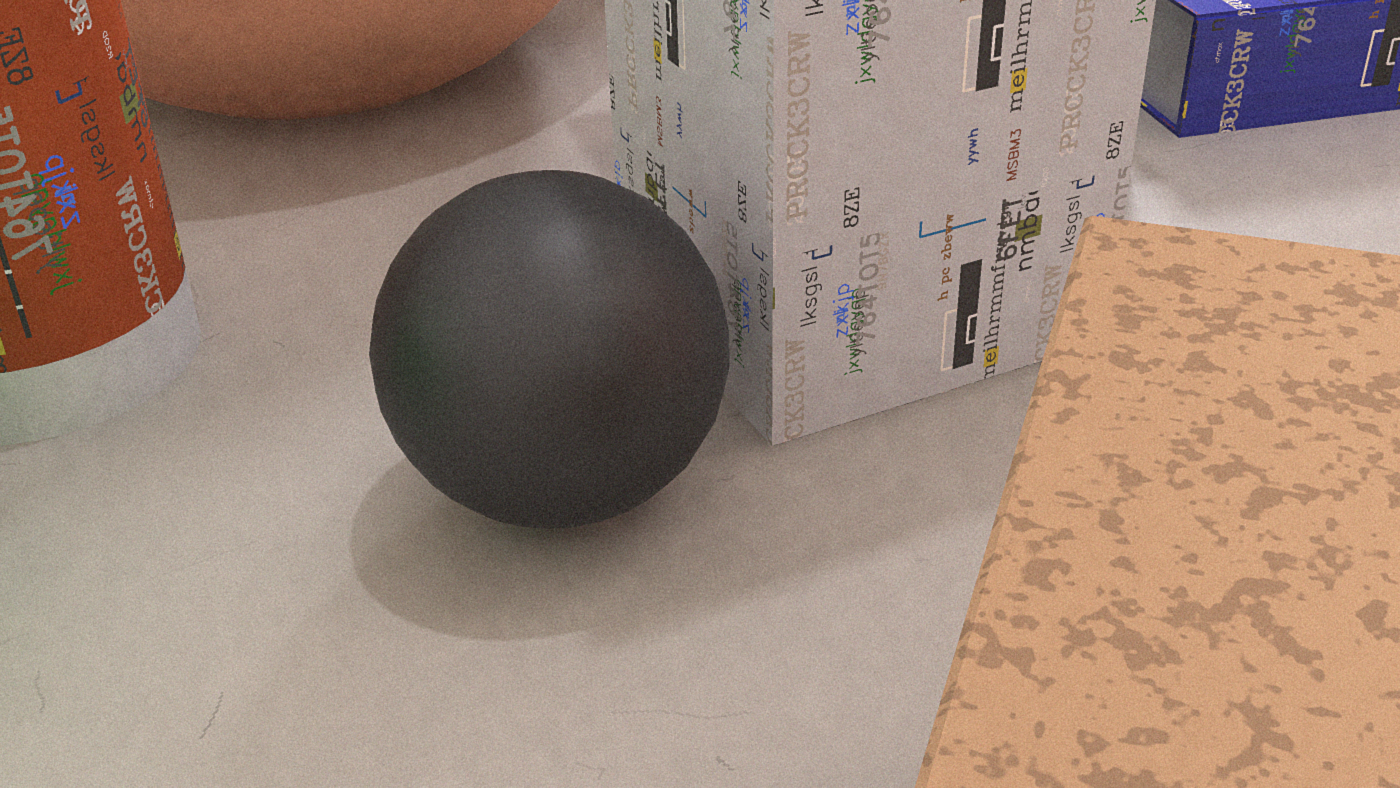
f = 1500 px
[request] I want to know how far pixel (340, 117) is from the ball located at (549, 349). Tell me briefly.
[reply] approx 205 millimetres
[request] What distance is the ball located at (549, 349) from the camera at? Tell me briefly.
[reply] It's roughly 211 millimetres from the lens.
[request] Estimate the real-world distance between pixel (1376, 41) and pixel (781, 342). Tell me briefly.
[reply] Roughly 205 millimetres in a straight line.
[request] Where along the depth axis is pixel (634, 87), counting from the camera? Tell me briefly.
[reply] Roughly 277 millimetres from the viewpoint.
